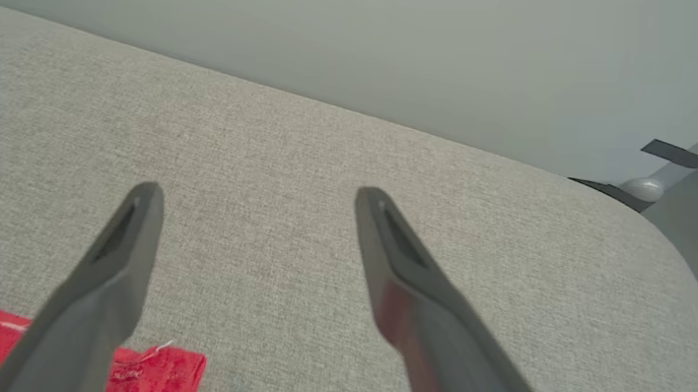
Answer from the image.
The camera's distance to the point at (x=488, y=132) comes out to 22.8 inches.
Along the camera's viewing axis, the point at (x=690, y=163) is 22.9 inches out.
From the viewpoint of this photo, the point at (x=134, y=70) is 12.0 inches away.
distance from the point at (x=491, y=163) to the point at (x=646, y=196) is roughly 13.0 inches
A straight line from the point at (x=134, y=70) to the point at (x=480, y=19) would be 12.5 inches long.
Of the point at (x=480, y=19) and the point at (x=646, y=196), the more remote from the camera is the point at (x=646, y=196).
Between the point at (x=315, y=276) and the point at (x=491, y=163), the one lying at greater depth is the point at (x=491, y=163).
